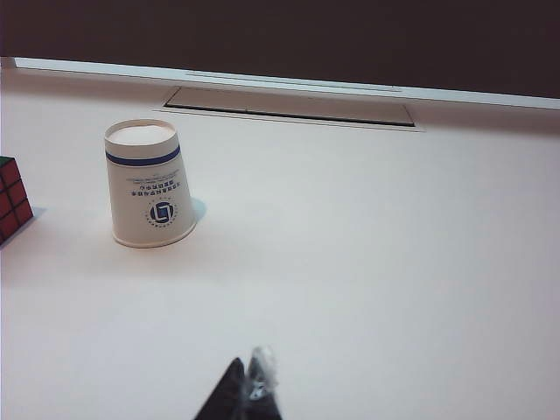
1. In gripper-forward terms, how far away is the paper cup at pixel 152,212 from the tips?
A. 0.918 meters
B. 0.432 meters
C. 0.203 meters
C
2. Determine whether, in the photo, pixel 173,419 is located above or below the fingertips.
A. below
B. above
A
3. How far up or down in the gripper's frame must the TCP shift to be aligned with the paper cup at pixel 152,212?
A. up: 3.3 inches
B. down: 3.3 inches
B
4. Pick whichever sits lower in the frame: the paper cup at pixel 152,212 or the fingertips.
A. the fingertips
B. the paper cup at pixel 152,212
A
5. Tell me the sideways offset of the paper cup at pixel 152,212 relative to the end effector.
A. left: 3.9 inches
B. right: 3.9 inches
A
